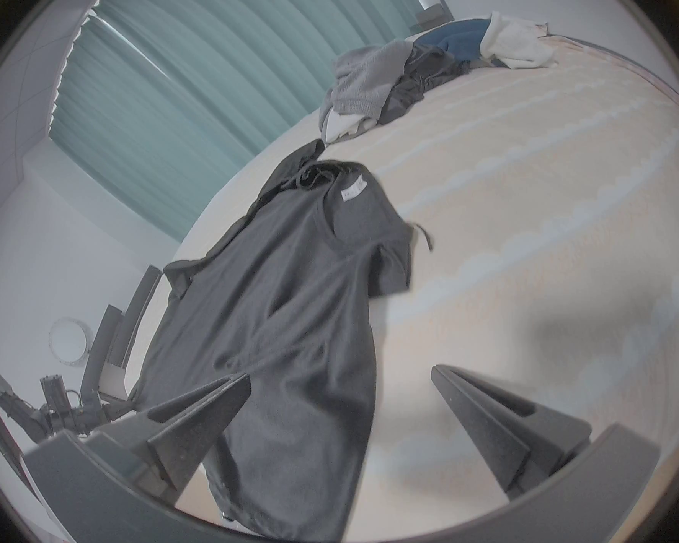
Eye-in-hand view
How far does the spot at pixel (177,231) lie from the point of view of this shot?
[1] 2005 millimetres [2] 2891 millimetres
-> [1]
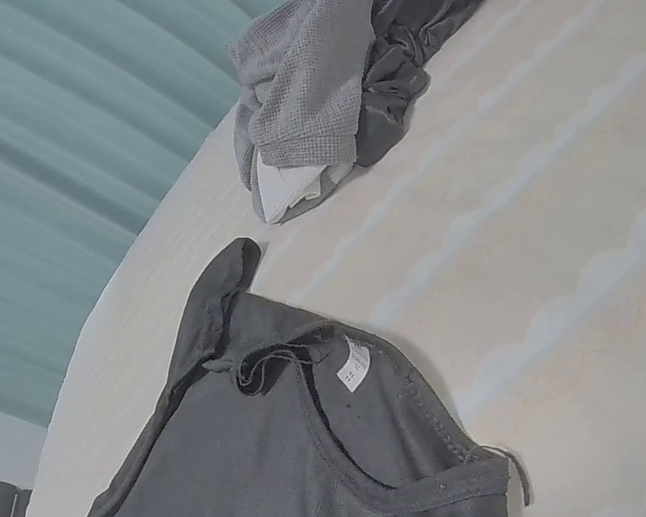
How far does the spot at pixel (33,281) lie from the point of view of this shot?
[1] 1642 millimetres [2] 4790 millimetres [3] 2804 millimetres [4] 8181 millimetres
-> [1]
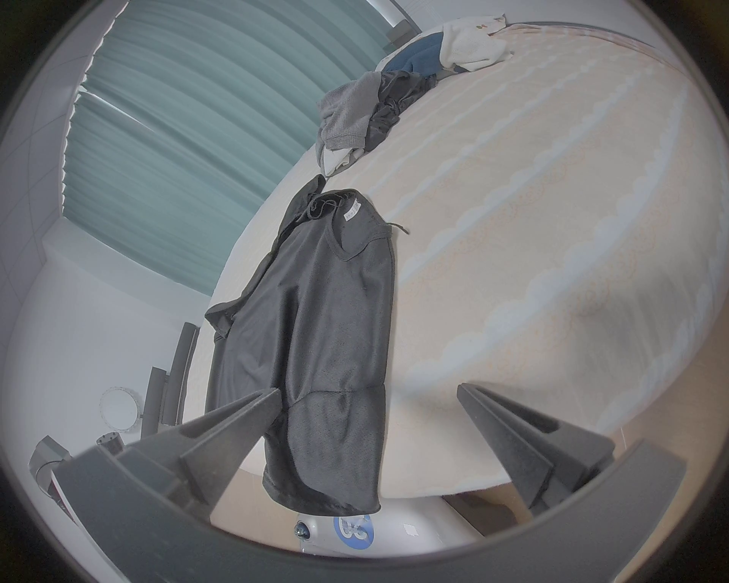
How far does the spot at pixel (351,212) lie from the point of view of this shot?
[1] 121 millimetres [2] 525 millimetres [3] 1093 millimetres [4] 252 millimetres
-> [4]
